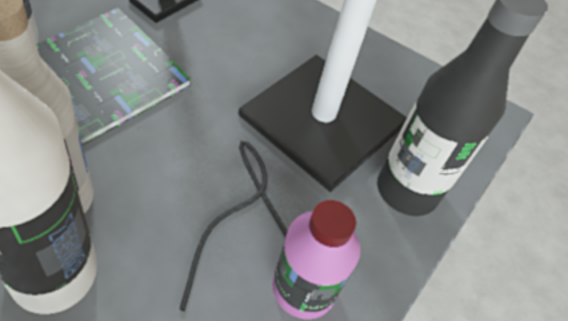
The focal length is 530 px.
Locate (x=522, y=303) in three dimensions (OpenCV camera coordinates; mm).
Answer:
(557, 334, 1433)

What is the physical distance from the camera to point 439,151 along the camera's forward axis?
1.493 ft

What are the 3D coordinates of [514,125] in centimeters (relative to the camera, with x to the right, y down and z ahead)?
(24.4, -4.0, 62.3)

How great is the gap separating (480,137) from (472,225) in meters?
1.162

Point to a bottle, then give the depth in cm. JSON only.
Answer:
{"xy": [459, 108], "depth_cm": 41.9}

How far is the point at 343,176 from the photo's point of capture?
533mm

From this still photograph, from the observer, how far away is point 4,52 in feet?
1.024

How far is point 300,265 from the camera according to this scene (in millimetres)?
396

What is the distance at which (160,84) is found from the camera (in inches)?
22.44

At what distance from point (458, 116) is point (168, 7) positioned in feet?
1.244

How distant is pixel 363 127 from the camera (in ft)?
1.873

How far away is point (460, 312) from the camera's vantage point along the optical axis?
4.567 feet

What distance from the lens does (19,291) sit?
1.273 ft
